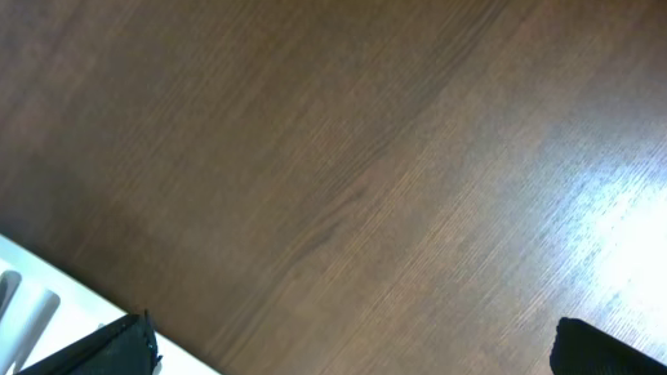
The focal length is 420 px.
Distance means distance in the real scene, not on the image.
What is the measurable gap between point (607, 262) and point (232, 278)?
0.34 meters

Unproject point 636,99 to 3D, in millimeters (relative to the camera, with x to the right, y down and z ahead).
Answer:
(270, -78, 359)

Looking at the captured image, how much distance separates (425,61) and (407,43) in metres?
0.02

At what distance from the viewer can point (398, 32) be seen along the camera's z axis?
14.74 inches

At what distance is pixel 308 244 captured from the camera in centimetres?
38.5

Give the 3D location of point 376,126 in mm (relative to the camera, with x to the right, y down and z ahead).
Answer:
(39, -55, 378)

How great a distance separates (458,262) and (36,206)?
0.40 meters

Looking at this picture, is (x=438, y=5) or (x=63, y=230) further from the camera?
(x=63, y=230)

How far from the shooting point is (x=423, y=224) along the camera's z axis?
0.38 meters

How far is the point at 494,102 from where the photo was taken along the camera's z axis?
36.9 centimetres

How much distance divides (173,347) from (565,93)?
404 millimetres

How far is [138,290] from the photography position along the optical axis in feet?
1.31

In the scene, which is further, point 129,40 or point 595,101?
point 129,40

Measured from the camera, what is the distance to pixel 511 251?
0.37m

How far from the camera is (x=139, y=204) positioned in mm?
397

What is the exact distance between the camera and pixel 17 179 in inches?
15.97

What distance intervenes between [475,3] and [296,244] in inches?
10.69

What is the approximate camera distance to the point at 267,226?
15.26 inches

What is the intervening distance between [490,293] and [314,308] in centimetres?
16.1

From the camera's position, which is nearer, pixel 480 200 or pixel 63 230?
pixel 480 200

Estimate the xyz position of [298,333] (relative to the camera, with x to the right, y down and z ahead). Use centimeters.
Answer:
(-3.2, 13.4, 38.8)
